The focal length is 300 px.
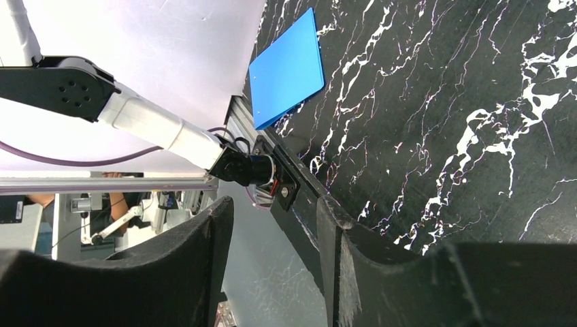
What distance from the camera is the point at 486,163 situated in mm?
293

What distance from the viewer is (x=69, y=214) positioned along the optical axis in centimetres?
90.9

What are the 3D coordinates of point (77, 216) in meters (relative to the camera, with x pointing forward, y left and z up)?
(0.950, 0.687, -0.164)

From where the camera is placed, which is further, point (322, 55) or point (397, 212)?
point (322, 55)

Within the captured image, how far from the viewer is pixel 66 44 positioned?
0.601m

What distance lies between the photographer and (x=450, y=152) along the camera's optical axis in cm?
32.3

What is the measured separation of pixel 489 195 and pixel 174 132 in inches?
17.01

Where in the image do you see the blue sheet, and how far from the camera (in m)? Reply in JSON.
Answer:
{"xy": [287, 68], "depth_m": 0.586}

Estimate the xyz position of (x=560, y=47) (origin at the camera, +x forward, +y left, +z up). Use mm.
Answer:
(247, -229, 101)

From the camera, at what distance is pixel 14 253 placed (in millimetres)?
33

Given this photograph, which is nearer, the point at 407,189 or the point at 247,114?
the point at 407,189

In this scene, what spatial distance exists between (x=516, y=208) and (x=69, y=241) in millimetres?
1122

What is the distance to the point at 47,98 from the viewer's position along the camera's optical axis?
1.179 feet

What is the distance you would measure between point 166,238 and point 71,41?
0.714 metres

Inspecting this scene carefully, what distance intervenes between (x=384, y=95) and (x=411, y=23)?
0.092 meters

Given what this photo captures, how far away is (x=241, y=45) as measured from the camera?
74.8 centimetres

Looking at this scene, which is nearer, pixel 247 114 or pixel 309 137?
pixel 309 137

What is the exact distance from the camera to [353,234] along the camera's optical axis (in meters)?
0.091
